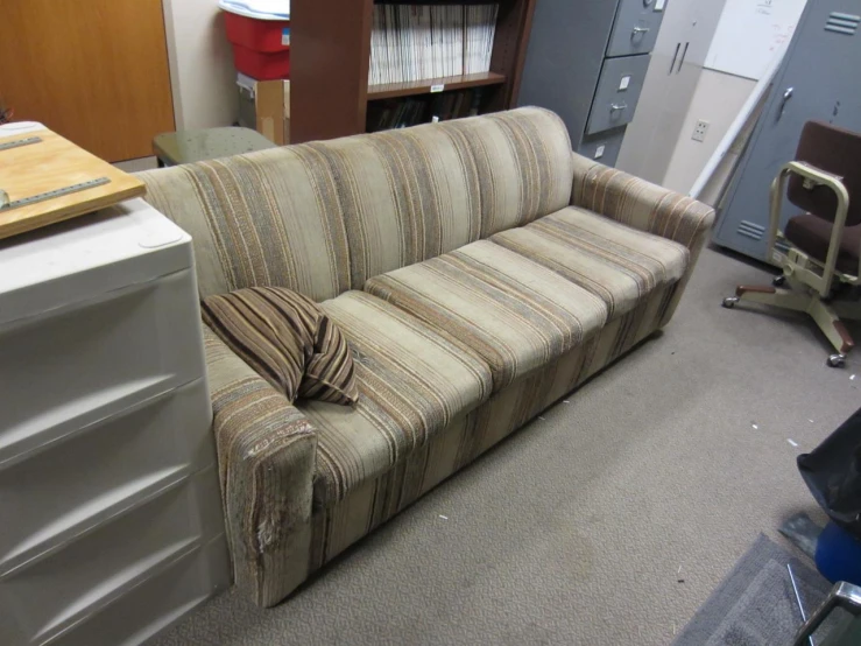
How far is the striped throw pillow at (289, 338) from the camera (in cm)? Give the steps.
Opposite edges: (233, 290), (356, 402)
Actual span: about 36.3 cm
Apparent span = sqrt((356 - 233)^2 + (402 - 290)^2) = 166 px
Focal length: about 570 px
Distance from the camera = focal length * actual span / apparent span = 570 * 36.3 / 166 = 124.6 cm
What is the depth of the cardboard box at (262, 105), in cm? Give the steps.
Opposite edges: (277, 80), (277, 145)
Actual span: about 34.1 cm
Apparent span = 145 - 80 = 65 px
Distance from the camera = focal length * actual span / apparent span = 570 * 34.1 / 65 = 299.0 cm
